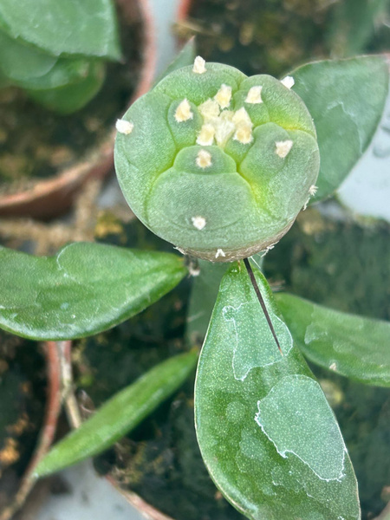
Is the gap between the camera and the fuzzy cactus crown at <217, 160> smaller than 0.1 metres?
yes

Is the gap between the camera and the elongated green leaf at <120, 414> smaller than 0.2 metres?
yes

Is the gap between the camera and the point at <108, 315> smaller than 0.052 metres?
no

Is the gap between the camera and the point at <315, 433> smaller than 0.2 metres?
yes

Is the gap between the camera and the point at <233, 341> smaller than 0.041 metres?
no

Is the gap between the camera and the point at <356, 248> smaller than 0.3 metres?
yes

